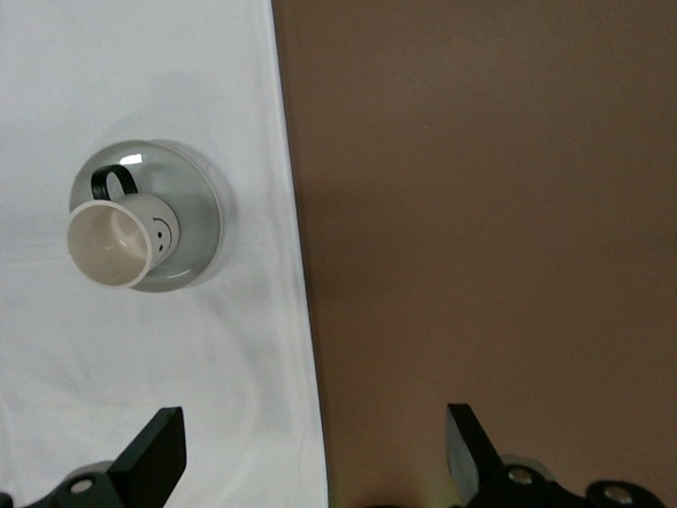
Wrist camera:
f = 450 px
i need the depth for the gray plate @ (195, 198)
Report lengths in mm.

530 mm

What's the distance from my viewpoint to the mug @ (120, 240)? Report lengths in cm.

55.5 cm

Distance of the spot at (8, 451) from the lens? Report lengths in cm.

66.5 cm

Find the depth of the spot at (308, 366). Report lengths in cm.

58.5 cm

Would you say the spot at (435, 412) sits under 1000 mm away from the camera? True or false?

true

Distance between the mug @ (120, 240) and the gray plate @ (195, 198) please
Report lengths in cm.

11.7 cm

